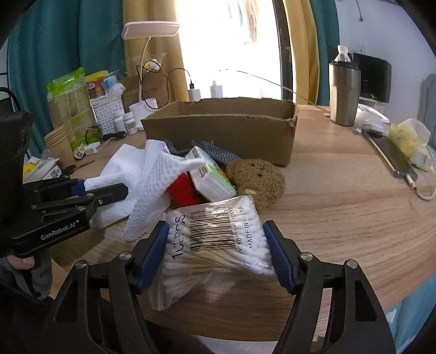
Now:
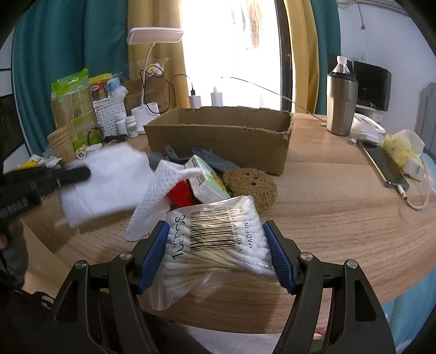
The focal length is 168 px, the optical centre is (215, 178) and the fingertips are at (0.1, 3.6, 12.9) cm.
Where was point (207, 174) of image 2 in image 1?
[209, 165]
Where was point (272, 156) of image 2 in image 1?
[277, 145]
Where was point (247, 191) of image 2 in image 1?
[253, 183]
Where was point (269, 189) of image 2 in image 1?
[276, 180]
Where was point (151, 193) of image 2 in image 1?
[151, 188]
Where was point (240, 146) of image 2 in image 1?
[243, 136]
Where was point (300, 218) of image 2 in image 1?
[311, 212]
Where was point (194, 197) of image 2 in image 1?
[196, 191]
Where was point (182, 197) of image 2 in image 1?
[183, 192]
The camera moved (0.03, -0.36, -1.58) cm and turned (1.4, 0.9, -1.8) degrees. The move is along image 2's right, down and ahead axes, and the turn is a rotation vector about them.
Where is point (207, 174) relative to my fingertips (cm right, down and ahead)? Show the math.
Same point in image 1: (209, 165)
Lens distortion: small
Corrected for the turn = (209, 165) rotated by (-1.4, -0.9, 1.8) degrees = (207, 169)
Disparity in y = 169 - 174 = -5 px, too small to triangulate
Depth by eye ≈ 17.1 cm
Right of the camera = (x - centre x) * depth / focal length = (207 - 215) * 17.1 / 168 = -0.8 cm
Down from the camera = (y - centre y) * depth / focal length = (174 - 178) * 17.1 / 168 = -0.4 cm
From the fingertips = (right, down, depth) - fingertips = (-0.8, -0.4, 17.1) - (0.1, 3.6, 12.9) = (-0.9, -4.0, 4.2) cm
Between the fingers? no
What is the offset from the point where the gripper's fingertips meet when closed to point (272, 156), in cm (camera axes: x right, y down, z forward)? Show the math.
Same point in image 1: (277, 145)
Lens distortion: small
Corrected for the turn = (277, 145) rotated by (-1.4, -0.9, 1.8) degrees = (275, 151)
Disparity in y = 151 - 156 = -5 px, too small to triangulate
Depth by eye ≈ 21.3 cm
Right of the camera ≈ 7.5 cm
Down from the camera ≈ -2.9 cm
From the fingertips = (right, down, depth) - fingertips = (7.5, -2.9, 21.3) - (0.1, 3.6, 12.9) = (7.4, -6.5, 8.4) cm
Between the fingers? no
